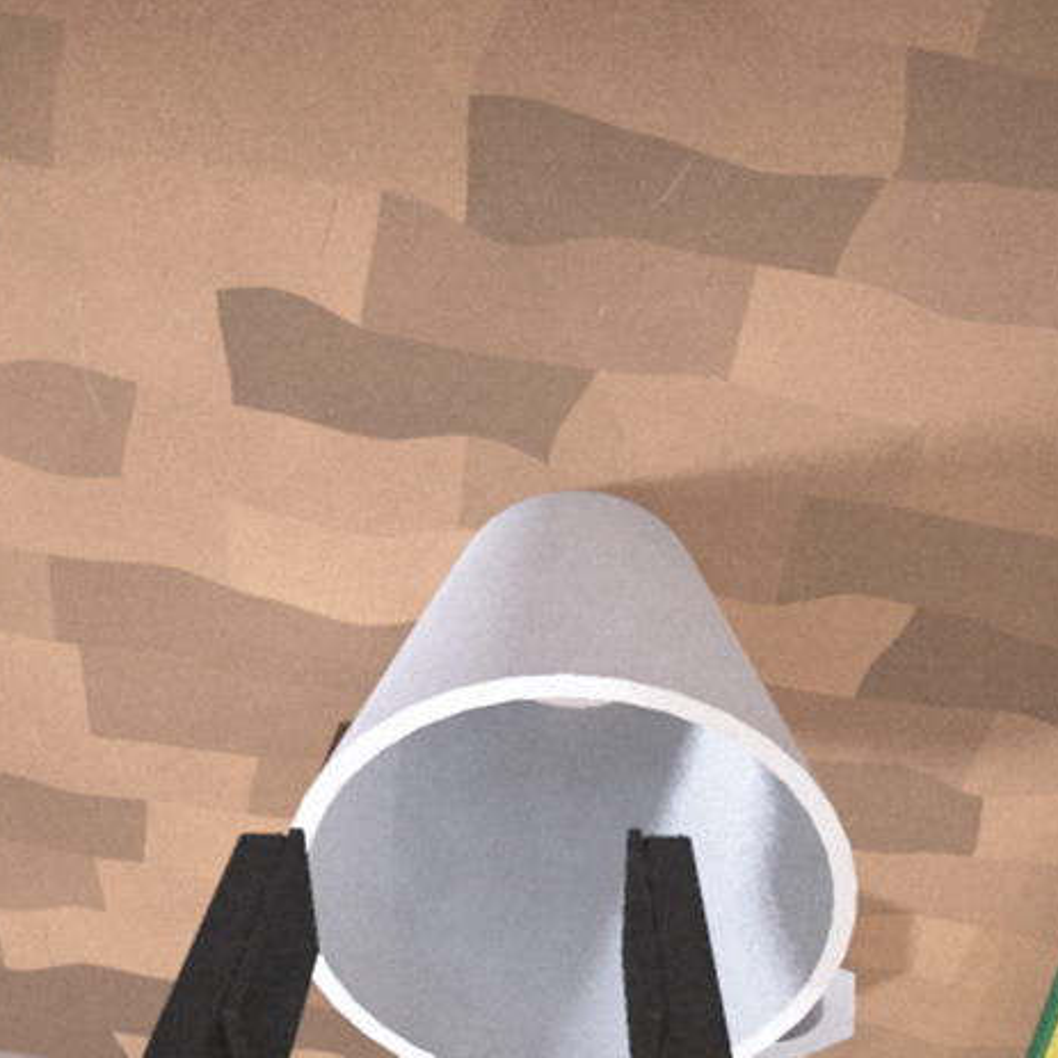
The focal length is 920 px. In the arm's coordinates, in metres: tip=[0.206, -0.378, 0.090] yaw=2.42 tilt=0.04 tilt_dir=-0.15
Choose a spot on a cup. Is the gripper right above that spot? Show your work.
Cup: at (547, 794)
Spot straight below the gripper: (518, 566)
Error right in the picture ≈ 0.008 m
Error up in the picture ≈ -0.039 m
Picture right, in the arm's axes = (cos(yaw), sin(yaw)) = (cos(2.42), sin(2.42)) = (-0.751, 0.661)
Picture up, in the arm's axes = (-sin(yaw), cos(yaw)) = (-0.661, -0.751)
Move = error right · picture right + error up · picture up = 0.008 · (-0.751, 0.661) + (-0.039) · (-0.661, -0.751) = (0.020, 0.035) m
Goal = tip + move = (0.206, -0.378) + (0.020, 0.035) = (0.226, -0.343) m
Distance to move = √(0.020² + 0.035²) = 0.040 m
Lined up (within 0.02 m)? 0.040 ≥ 0.02, so no
